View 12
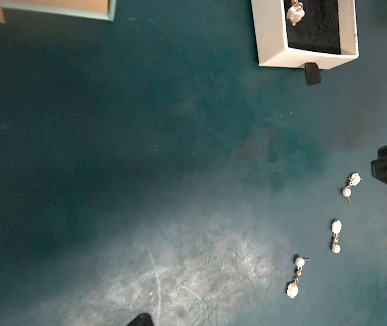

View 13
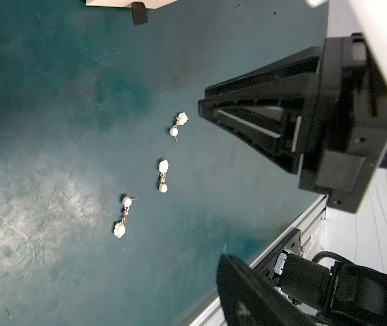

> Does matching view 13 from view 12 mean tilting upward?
No
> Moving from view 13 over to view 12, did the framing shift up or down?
Up
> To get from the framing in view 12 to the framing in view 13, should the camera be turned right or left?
Right
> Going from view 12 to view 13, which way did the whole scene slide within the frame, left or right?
Left
